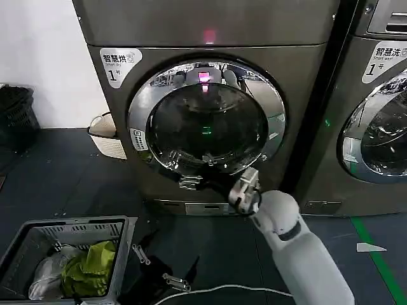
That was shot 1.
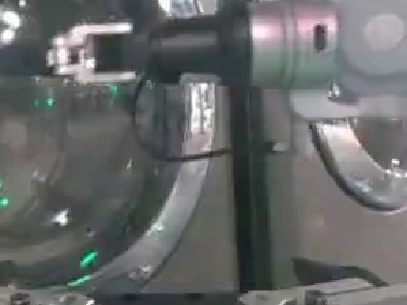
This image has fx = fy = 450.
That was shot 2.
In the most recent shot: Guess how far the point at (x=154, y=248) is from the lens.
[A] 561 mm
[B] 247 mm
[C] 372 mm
[A] 561 mm
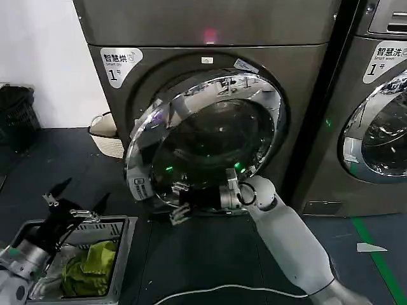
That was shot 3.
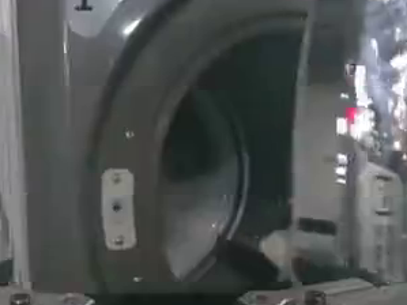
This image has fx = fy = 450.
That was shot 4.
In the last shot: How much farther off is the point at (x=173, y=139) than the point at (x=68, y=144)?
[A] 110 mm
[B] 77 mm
[B] 77 mm
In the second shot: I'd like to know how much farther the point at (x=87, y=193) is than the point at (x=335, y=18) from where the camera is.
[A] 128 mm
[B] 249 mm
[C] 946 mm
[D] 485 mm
[B] 249 mm
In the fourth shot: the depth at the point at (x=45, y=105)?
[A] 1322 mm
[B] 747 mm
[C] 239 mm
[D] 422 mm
[D] 422 mm
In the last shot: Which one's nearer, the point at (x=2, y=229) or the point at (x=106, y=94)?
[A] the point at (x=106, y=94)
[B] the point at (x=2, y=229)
[A] the point at (x=106, y=94)
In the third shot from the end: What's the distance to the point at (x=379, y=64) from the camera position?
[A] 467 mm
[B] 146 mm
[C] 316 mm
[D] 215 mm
[C] 316 mm
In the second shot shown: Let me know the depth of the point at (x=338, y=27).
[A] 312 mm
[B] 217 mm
[A] 312 mm
